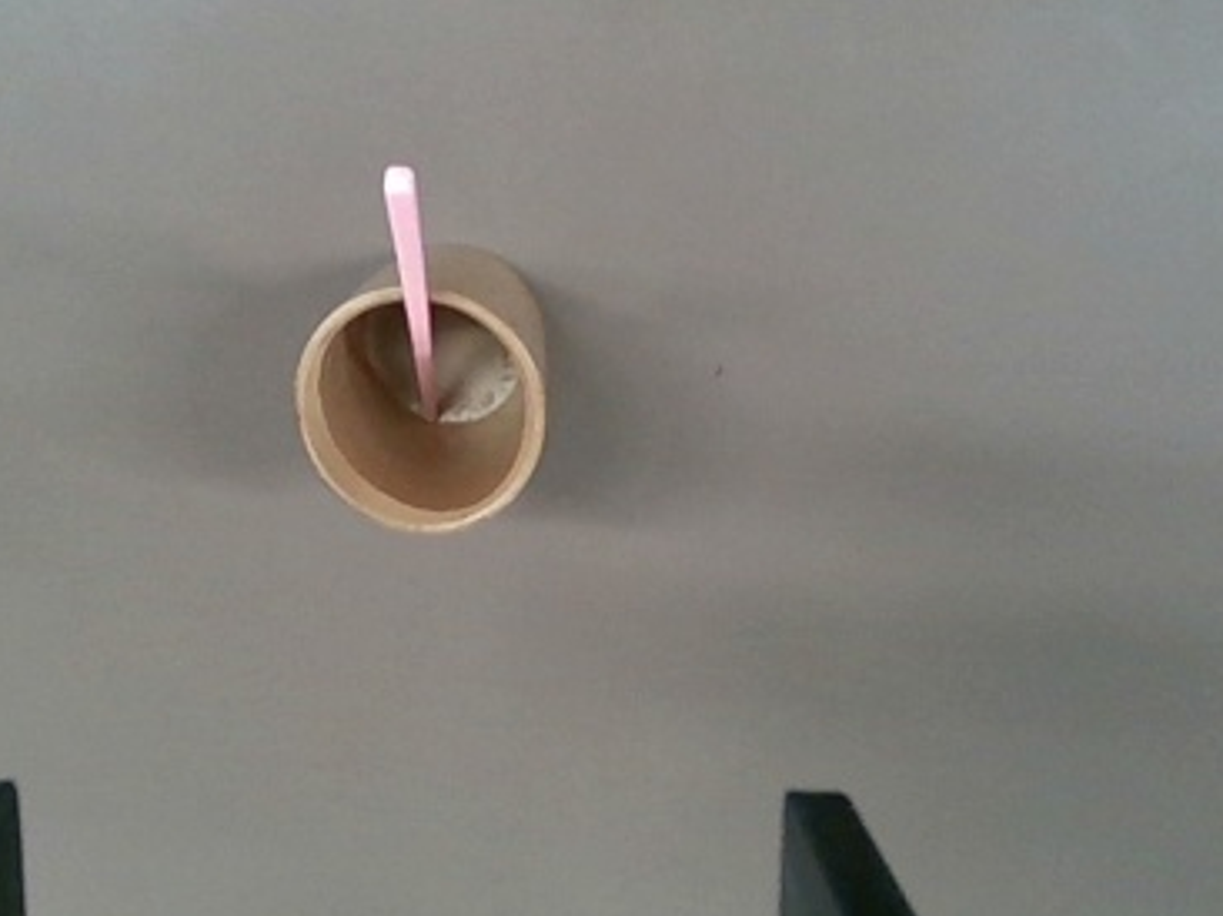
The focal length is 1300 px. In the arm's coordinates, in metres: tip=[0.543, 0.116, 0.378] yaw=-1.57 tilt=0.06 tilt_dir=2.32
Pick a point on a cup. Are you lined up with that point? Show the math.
Cup: pixel (419, 476)
Going straight down, the gripper lands at: (505, 353)
Error right in the image ≈ -0.030 m
Error up in the image ≈ -0.034 m
Image right, in the arm's axes = (cos(yaw), sin(yaw)) = (cos(-1.57), sin(-1.57)) = (0.001, -1.000)
Image up, in the arm's axes = (-sin(yaw), cos(yaw)) = (1.000, 0.001)
Move = error right * image right + error up * image up = -0.030 * (0.001, -1.000) + (-0.034) * (1.000, 0.001) = (-0.034, 0.030) m
Target = tip + move = (0.543, 0.116) + (-0.034, 0.030) = (0.509, 0.146) m
Length of the move = sqrt((-0.034)^2 + 0.030^2) = 0.045 m
Lined up (within 0.02 m)? 0.045 >= 0.02, so no
